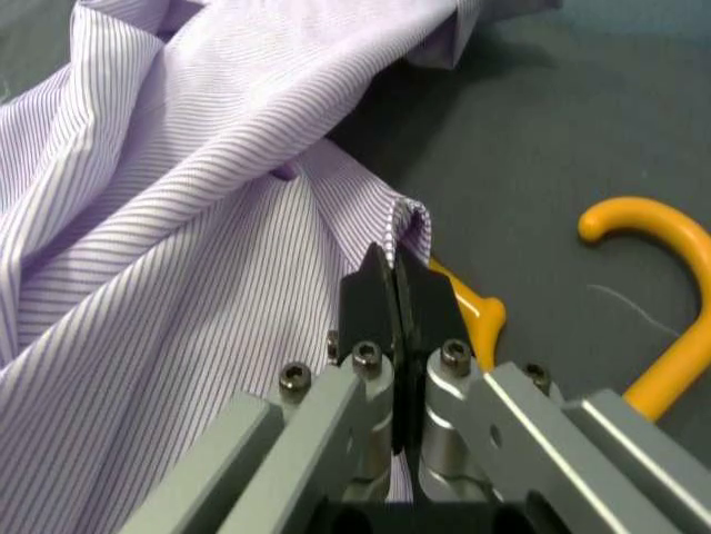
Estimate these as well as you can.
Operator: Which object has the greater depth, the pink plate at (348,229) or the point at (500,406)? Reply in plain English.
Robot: This photo doesn't show any pink plate.
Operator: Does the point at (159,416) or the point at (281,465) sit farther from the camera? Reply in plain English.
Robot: The point at (159,416) is the more distant one.
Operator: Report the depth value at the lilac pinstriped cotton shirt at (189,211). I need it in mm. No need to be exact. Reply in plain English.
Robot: That's 133 millimeters.
